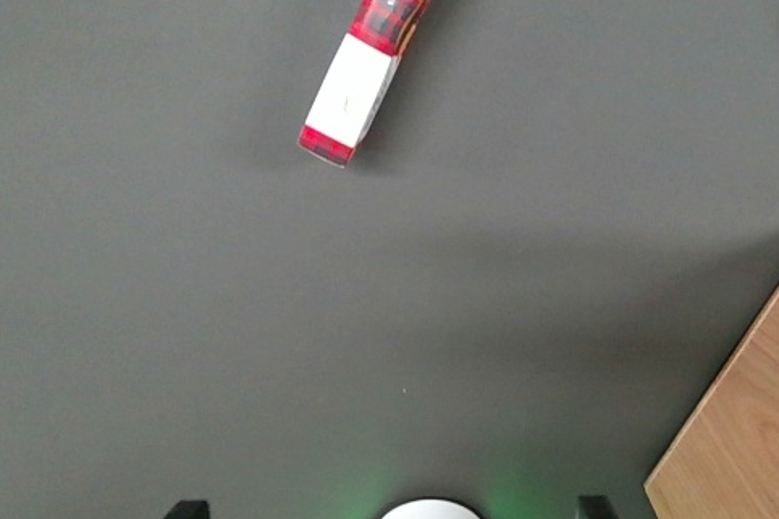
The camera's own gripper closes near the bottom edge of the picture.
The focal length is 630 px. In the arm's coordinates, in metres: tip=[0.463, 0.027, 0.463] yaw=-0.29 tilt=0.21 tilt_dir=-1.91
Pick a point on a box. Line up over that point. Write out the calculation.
Box: pixel (383, 33)
Spot straight below the gripper: (424, 177)
Offset right in the image ≈ -0.025 m
Offset up in the image ≈ 0.124 m
Image right, in the arm's axes = (cos(yaw), sin(yaw)) = (cos(-0.29), sin(-0.29)) = (0.958, -0.286)
Image up, in the arm's axes = (-sin(yaw), cos(yaw)) = (0.286, 0.958)
Move = offset right · image right + offset up · image up = -0.025 · (0.958, -0.286) + 0.124 · (0.286, 0.958) = (0.012, 0.126) m
Goal = tip + move = (0.463, 0.027) + (0.012, 0.126) = (0.475, 0.153) m
Distance to move = √(0.012² + 0.126²) = 0.127 m
Lined up to begin with (within 0.02 m)? 0.127 ≥ 0.02, so no
